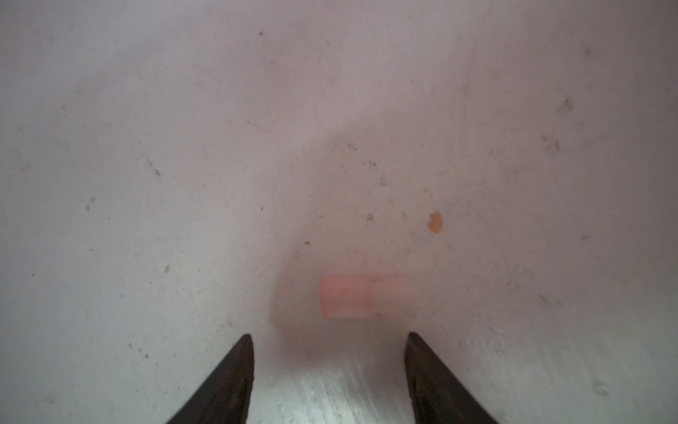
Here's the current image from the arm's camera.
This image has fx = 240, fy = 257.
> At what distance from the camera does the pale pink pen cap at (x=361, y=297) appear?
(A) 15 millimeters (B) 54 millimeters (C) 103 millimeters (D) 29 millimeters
(C) 103 millimeters
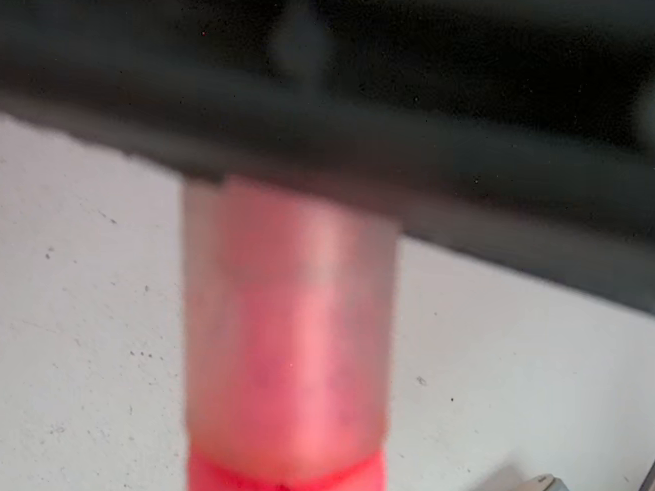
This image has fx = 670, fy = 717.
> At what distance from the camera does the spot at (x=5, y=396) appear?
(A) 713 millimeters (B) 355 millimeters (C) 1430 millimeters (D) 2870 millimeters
(B) 355 millimeters
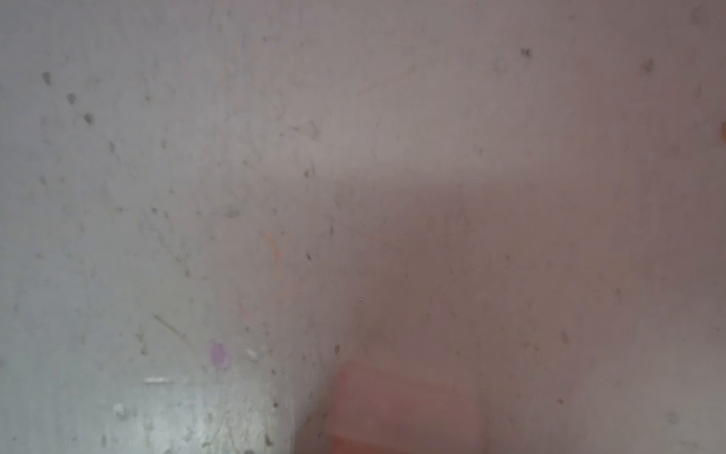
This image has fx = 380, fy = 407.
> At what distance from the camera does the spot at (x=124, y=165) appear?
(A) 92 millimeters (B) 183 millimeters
(A) 92 millimeters
